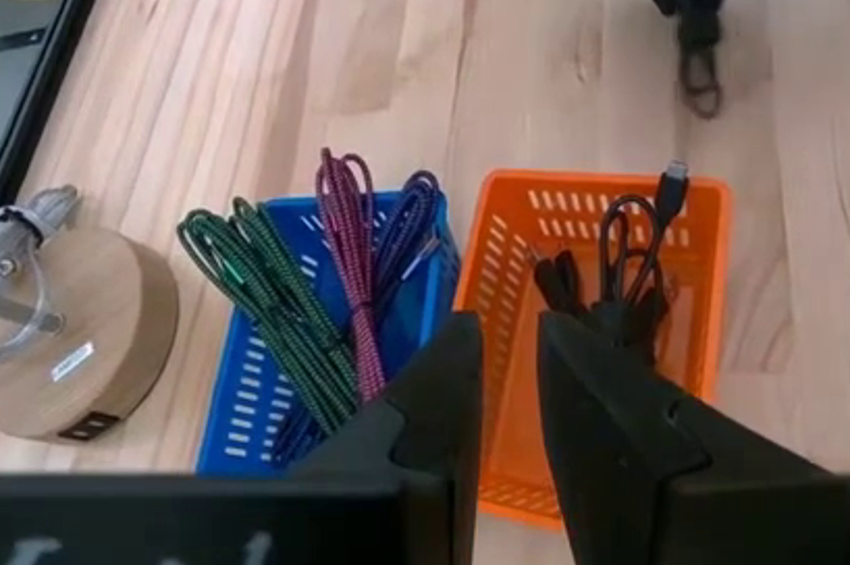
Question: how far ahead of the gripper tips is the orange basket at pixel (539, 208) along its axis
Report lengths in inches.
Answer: 8.8 inches from the fingertips.

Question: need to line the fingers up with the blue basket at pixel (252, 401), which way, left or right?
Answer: The answer is left.

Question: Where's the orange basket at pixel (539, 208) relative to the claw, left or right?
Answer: Confirmed: right.

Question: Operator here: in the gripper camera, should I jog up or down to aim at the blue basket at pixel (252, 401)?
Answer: That's a move down.

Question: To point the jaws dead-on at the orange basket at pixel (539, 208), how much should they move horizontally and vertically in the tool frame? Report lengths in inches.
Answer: You'd move 1.3 inches right and 2.0 inches down.

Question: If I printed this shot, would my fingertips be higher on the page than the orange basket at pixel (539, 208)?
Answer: No.

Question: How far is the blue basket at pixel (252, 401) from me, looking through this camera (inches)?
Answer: That's 13.8 inches.

